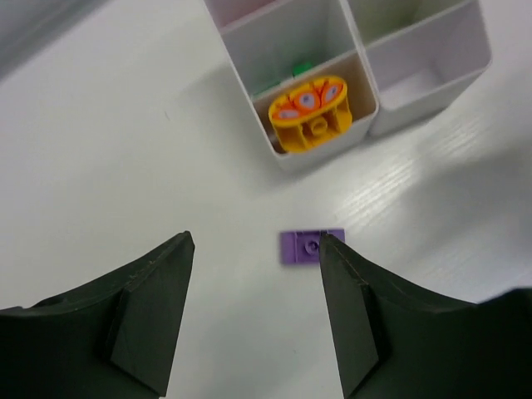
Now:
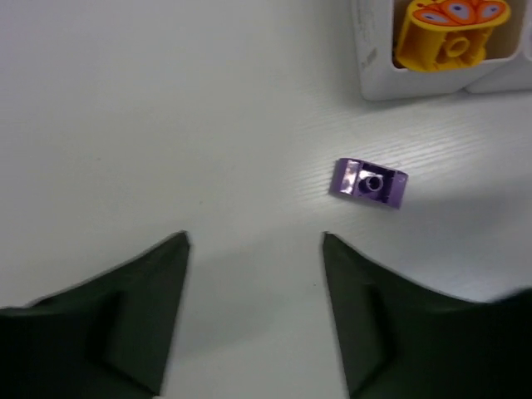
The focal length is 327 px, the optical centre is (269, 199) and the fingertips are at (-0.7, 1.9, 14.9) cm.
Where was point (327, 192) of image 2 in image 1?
[276, 264]
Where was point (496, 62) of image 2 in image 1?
[366, 119]
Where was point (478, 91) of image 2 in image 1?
[380, 132]
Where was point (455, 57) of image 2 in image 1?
[324, 132]
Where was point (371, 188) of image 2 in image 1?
[311, 251]
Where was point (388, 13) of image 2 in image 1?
[257, 119]
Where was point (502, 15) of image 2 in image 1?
[341, 93]
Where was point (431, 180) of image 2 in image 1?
[368, 224]
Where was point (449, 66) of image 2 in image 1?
[323, 139]
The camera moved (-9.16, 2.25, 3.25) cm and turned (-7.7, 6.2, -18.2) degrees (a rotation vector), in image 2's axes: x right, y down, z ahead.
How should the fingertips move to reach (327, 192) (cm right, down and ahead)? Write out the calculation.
Match in image 1: (276, 264)
Lens distortion: small
With the camera's turn undone = (276, 264) rotated by (7.7, -6.2, 18.2) degrees = (228, 214)
Parallax in x = 228 - 327 = -99 px
Pixels from centre = 228 - 269 = -41 px
Depth = (focal length · move right - pixels from centre · move ahead) / parallax = (327 · (-9.16) - (-41) · 3.25) / (-99) = (-2995.32 - (-133.25)) / (-99) = -2862.07 / (-99) = 28.9 cm
Right of the camera = (x - centre x) · depth / focal length = (327 - 269) · 28.9 / 327 = 5.1 cm
Down from the camera = (y - centre y) · depth / focal length = (192 - 199) · 28.9 / 327 = -0.6 cm
Offset = (right, down, depth) - fingertips = (5.1, -0.6, 28.9) - (-0.7, 1.9, 14.9) = (5.8, -2.5, 14.0) cm
Between the fingers? no
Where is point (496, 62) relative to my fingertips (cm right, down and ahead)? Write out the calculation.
Match in image 1: (366, 119)
Lens distortion: small
With the camera's turn undone = (366, 119) rotated by (7.7, -6.2, 18.2) degrees = (359, 104)
Parallax in x = 359 - 496 = -137 px
Pixels from centre = 359 - 269 = 90 px
Depth = (focal length · move right - pixels from centre · move ahead) / parallax = (327 · (-9.16) - 90 · 3.25) / (-137) = (-2995.32 - 292.5) / (-137) = -3287.82 / (-137) = 24.0 cm
Right of the camera ≈ 16.9 cm
Down from the camera ≈ -10.2 cm
Offset = (right, down, depth) - fingertips = (16.9, -10.2, 24.0) - (-0.7, 1.9, 14.9) = (17.6, -12.1, 9.1) cm
Between the fingers? no
